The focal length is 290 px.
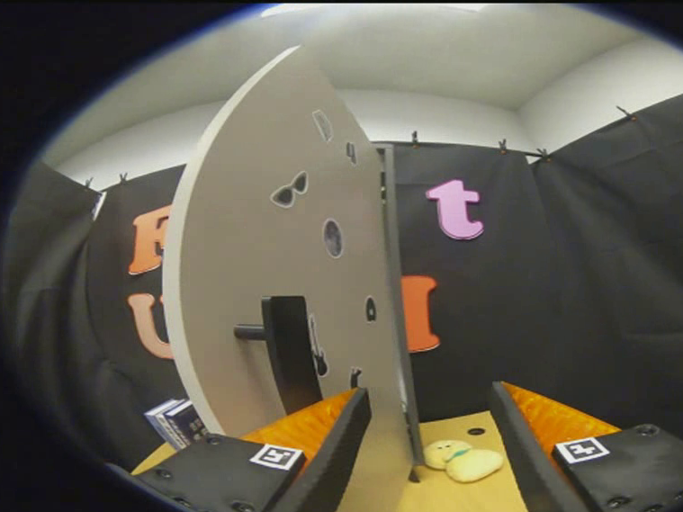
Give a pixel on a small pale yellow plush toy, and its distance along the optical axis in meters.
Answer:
(466, 462), 0.536 meters

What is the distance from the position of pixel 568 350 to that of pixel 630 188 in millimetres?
672

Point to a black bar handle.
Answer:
(291, 352)

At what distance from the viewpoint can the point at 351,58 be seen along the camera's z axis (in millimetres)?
1969

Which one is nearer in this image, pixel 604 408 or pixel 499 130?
pixel 604 408

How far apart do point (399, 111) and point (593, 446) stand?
2710 mm

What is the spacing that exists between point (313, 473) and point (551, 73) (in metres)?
3.244

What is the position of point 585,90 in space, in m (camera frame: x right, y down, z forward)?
(2.034, -1.608, 1.471)

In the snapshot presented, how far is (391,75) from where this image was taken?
2183mm

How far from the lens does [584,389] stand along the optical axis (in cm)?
62.8

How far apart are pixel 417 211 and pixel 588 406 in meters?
0.958

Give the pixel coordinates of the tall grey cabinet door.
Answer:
[267,252]

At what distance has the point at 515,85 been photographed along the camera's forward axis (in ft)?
6.883

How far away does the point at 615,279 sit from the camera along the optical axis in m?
0.612

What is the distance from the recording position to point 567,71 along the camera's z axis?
5.390 feet

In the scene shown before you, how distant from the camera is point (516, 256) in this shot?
2.829 ft

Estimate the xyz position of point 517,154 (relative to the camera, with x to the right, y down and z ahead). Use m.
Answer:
(0.746, -0.470, 1.012)

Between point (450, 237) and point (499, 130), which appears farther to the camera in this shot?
point (499, 130)

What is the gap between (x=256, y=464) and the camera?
0.238ft
